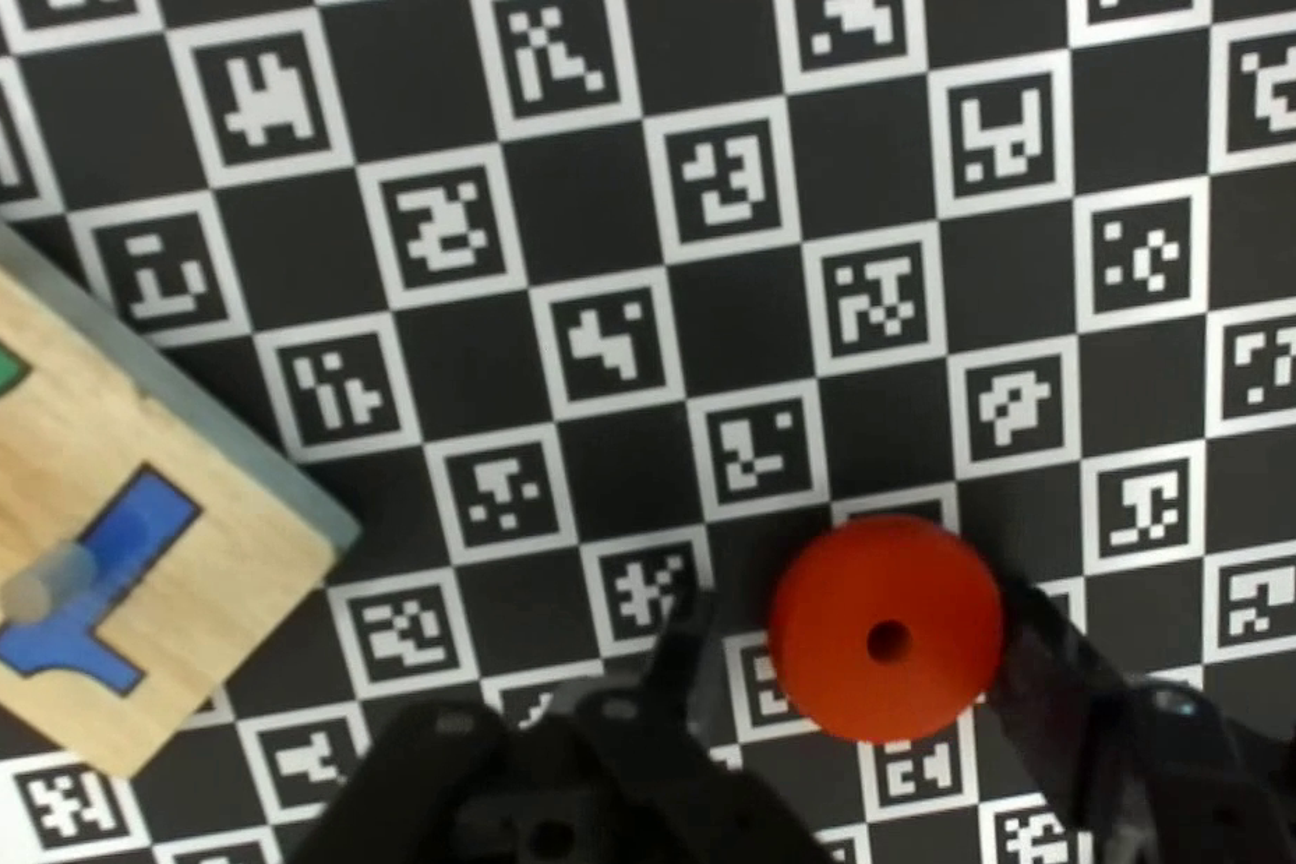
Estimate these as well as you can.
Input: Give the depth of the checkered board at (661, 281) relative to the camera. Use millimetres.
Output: Maybe 148 mm.
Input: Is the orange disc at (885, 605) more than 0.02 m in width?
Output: Yes.
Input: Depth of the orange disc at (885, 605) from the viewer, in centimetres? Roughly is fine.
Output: 15 cm.
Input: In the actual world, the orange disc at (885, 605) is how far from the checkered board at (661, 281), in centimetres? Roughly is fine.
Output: They're about 6 cm apart.
